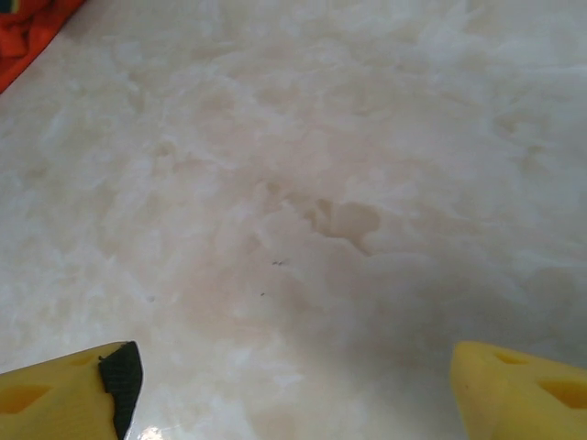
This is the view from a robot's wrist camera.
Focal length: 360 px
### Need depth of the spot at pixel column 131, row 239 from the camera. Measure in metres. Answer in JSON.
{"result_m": 0.242}

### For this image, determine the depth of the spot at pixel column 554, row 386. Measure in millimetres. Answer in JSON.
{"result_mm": 70}

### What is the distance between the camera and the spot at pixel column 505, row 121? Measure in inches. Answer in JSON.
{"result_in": 8.3}

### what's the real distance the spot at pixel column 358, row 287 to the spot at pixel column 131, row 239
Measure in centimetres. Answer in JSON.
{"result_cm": 15.3}

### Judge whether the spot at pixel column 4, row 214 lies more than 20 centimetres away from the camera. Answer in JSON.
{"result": true}

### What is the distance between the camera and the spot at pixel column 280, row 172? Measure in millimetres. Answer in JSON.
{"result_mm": 234}

